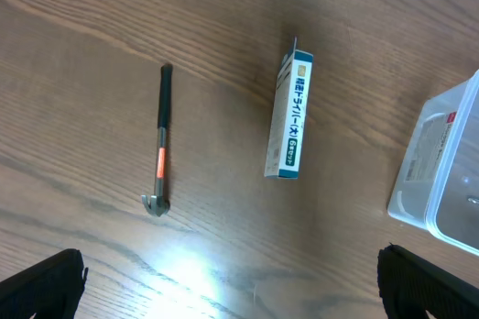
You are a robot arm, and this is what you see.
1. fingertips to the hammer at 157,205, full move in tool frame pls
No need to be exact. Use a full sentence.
In gripper coordinates, the offset from the fingertips to the hammer at 157,205 is 8 cm to the left, 12 cm down and 19 cm forward.
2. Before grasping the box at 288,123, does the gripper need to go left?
no
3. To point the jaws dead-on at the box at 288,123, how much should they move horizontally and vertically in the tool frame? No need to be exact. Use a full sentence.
The sideways and vertical offset from the gripper's axis to the box at 288,123 is 6 cm to the right and 3 cm down.
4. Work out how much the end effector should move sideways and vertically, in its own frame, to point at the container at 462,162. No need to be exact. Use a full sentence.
The in-plane displacement from the gripper axis to the container at 462,162 amounts to 30 cm to the right and 11 cm down.
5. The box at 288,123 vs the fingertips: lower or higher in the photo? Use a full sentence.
The box at 288,123 is higher in the photo.
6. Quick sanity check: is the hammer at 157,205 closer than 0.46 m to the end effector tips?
yes
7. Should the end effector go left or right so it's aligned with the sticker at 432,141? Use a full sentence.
Compared with the jaws, the sticker at 432,141 is off to the right.
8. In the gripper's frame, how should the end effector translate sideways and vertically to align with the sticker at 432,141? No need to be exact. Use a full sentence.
The alignment correction needed for the sticker at 432,141 in the tool frame is 23 cm to the right and 6 cm down.
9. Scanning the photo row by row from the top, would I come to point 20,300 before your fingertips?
No.
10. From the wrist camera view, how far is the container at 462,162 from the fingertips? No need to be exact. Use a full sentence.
Distance from the claw tips to the container at 462,162 is estimated at 42 cm.
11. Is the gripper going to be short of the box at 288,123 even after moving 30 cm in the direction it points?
no
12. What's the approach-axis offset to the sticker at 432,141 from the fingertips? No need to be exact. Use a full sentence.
Ignoring sideways offset, the sticker at 432,141 is ahead of the fingertips along the gripper's pointing direction by 23 cm.
